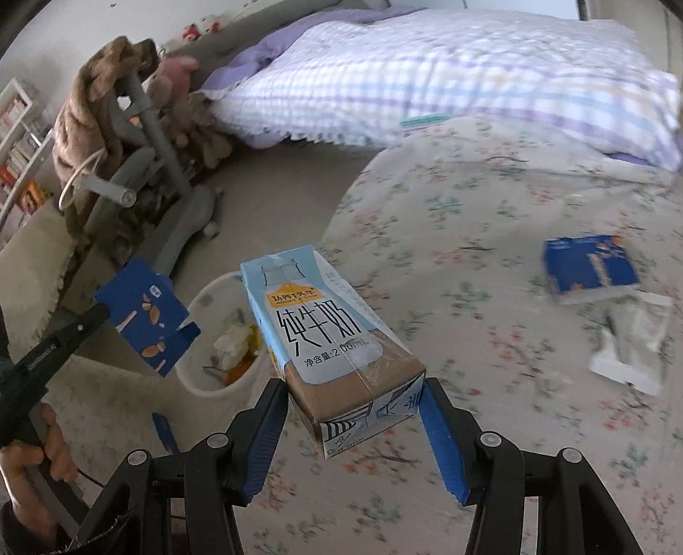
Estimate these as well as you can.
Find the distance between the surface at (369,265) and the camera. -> about 11.8 in
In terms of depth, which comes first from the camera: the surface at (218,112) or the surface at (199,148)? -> the surface at (218,112)
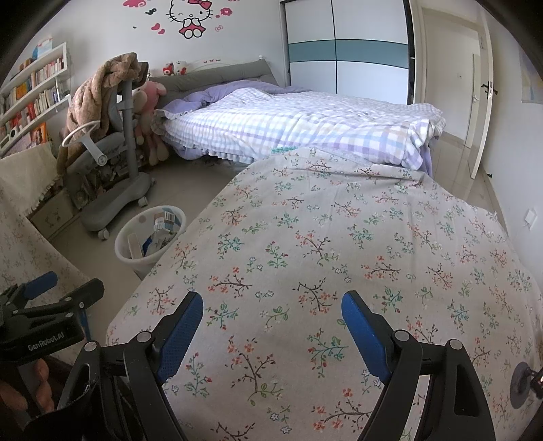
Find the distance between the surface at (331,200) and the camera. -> about 15.5 in
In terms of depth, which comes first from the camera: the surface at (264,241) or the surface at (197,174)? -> the surface at (264,241)
